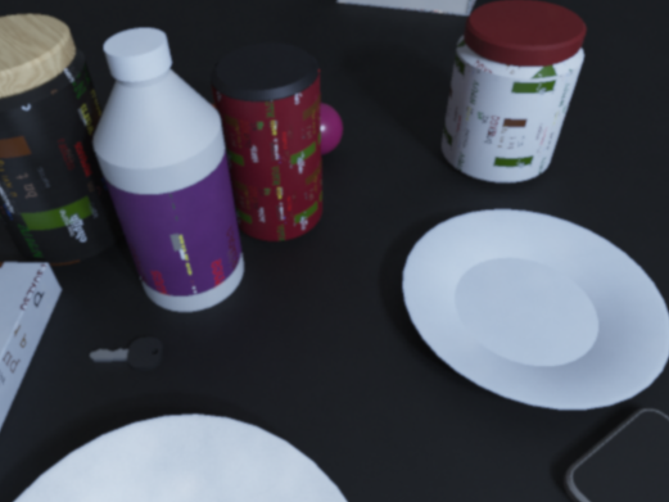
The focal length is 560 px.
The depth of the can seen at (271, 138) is 13 inches.
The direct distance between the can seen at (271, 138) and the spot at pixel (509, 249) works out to 7 inches.
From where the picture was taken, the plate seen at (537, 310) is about 14 inches away.
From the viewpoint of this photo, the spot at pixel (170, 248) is 12 inches away.
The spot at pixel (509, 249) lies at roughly 15 inches from the camera.
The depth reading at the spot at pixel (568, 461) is 12 inches.
